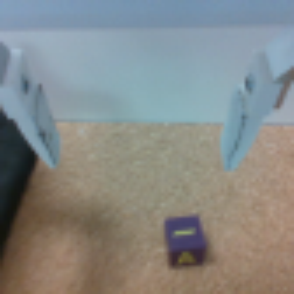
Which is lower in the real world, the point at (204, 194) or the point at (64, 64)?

The point at (204, 194)

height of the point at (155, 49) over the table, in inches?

3.7 inches

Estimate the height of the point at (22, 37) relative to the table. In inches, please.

4.2 inches

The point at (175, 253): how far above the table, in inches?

1.2 inches

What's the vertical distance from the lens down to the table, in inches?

13.5 inches

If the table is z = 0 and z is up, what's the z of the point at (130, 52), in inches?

3.6 inches

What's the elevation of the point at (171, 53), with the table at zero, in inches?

3.5 inches

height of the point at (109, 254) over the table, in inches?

0.0 inches

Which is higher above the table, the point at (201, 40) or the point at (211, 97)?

The point at (201, 40)

